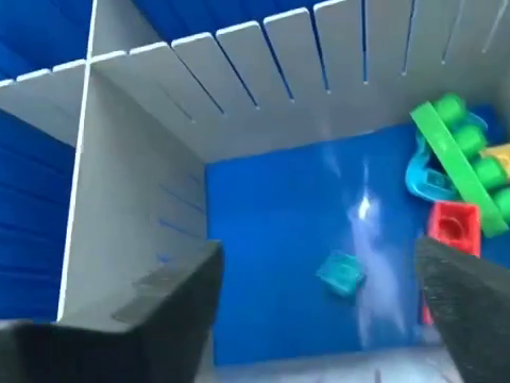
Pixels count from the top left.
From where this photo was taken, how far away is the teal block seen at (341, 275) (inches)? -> 12.5
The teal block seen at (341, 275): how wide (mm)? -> 38
